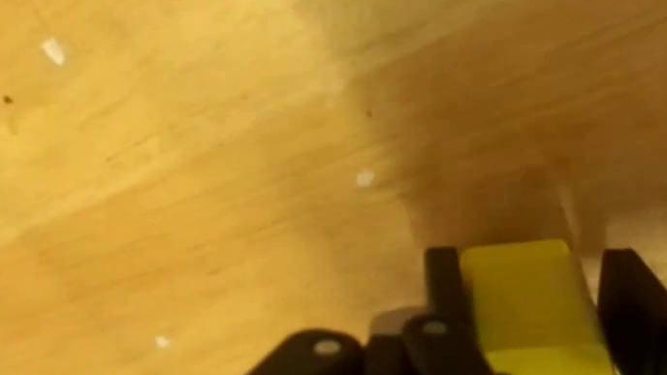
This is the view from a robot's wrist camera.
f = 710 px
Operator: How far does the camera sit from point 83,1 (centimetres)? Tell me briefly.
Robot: 17.8 cm, roughly.
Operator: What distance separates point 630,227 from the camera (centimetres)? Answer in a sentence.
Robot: Its depth is about 17.6 cm.
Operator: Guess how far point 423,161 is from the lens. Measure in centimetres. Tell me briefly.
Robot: Roughly 17.9 cm from the viewpoint.
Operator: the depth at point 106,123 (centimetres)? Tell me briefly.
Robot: Close to 19.1 cm.
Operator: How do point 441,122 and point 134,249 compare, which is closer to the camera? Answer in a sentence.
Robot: The closer one is point 441,122.
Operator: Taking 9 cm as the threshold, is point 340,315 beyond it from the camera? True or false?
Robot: true
